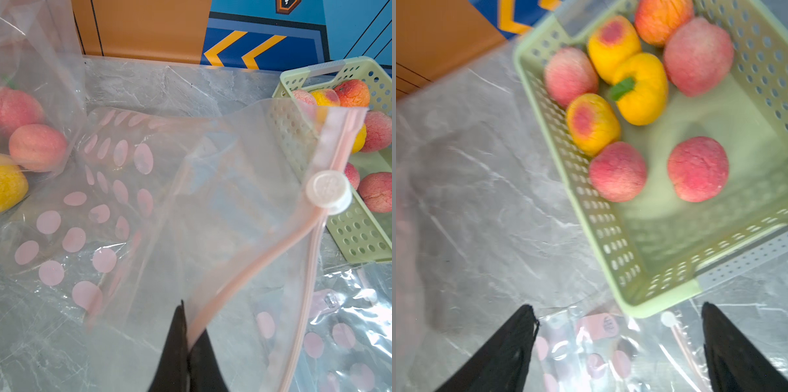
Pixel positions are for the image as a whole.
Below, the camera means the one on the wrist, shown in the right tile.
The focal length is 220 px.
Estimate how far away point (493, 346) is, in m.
0.071
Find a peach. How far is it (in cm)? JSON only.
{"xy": [697, 168], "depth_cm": 19.6}
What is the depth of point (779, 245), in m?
0.151
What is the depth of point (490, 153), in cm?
35.4
